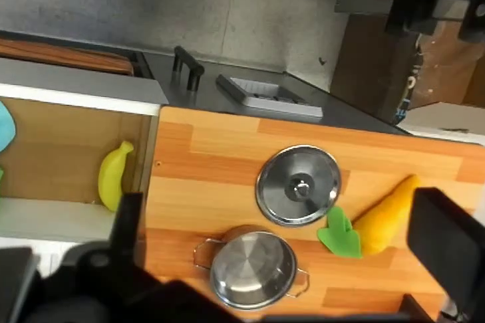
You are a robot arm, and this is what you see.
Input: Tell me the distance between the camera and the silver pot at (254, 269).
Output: 55.8 cm
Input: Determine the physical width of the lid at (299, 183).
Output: 9.6 cm
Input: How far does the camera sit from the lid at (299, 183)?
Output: 53.5 cm
